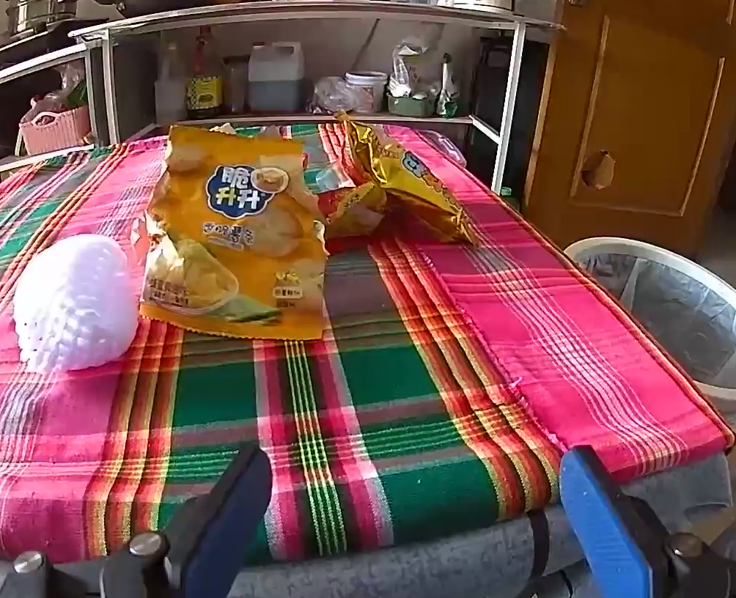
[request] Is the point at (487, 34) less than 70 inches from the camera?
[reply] Yes.
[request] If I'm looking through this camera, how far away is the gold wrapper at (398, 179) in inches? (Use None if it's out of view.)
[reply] 11.0
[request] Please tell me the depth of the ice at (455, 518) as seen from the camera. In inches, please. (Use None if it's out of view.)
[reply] None
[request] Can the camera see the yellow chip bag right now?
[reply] Yes.
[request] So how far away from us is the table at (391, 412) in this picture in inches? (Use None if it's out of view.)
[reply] 6.9
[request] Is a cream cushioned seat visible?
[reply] No.
